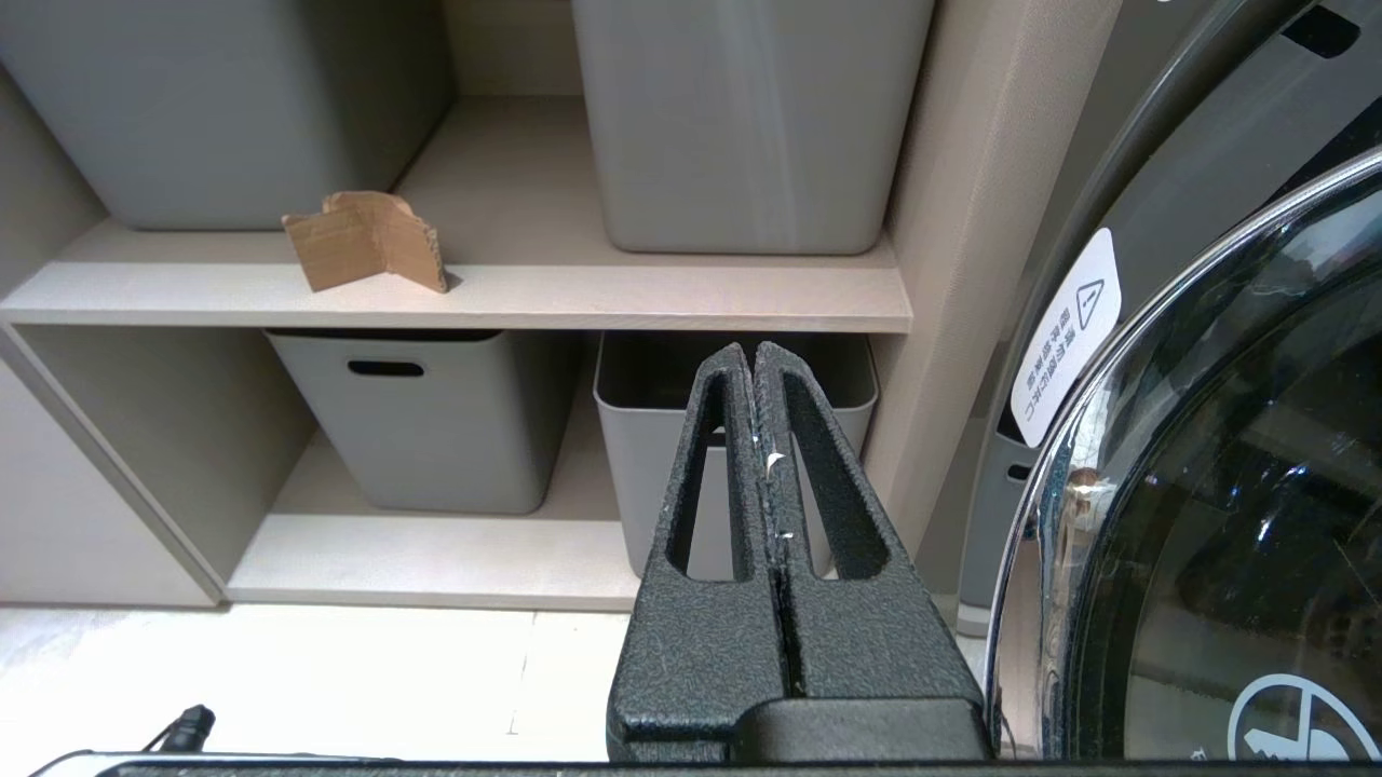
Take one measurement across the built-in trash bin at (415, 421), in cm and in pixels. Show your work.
Real size ≈ 28.4 cm
Opposite edges: (319, 421), (566, 421)
Apparent size = 566 - 319 = 247 px
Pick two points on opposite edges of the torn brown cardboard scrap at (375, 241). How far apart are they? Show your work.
Real size ≈ 11.3 cm
Opposite edges: (291, 240), (437, 242)
Apparent size = √((437 - 291)² + (242 - 240)²) = 146 px
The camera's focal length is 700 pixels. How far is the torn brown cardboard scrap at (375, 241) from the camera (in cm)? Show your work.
Distance = focal length · real size / apparent size = 700 · 11.3 / 146 = 54.2 cm
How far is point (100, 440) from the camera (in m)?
0.62
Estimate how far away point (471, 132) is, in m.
0.74
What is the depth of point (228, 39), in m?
0.49
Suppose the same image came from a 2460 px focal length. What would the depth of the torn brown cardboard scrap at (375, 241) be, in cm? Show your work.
Distance = focal length · real size / apparent size = 2460 · 11.3 / 146 = 190.4 cm
